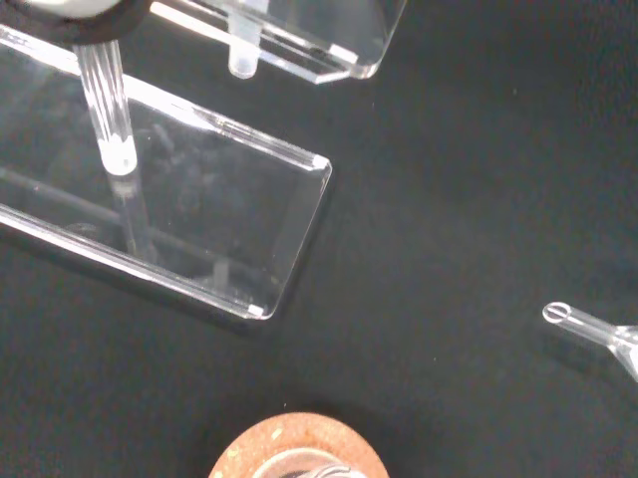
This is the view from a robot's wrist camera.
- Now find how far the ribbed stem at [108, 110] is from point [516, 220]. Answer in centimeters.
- Roughly 22.1 cm.
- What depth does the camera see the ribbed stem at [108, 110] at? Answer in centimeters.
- The depth is 25.9 cm.
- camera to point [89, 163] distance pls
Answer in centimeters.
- The camera is 30.6 cm from point [89, 163].
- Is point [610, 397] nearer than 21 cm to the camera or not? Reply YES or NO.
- NO.
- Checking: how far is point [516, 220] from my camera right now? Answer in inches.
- It's roughly 13.5 in from the lens.
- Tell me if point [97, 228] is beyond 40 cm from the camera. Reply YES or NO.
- NO.
